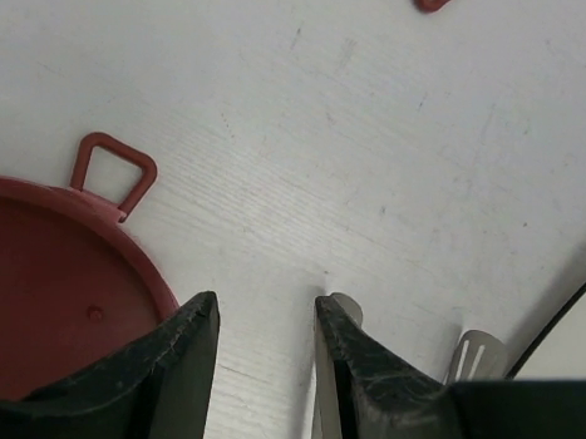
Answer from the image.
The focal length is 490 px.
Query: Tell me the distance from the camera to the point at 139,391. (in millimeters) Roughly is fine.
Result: ~76 millimeters
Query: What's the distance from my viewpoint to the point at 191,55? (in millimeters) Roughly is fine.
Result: ~259 millimeters
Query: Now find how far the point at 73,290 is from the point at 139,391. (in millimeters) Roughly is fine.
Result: ~117 millimeters
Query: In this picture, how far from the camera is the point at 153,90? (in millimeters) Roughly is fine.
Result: ~253 millimeters
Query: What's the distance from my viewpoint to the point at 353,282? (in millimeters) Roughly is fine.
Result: ~300 millimeters
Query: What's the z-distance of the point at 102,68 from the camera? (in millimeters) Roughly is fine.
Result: ~244 millimeters
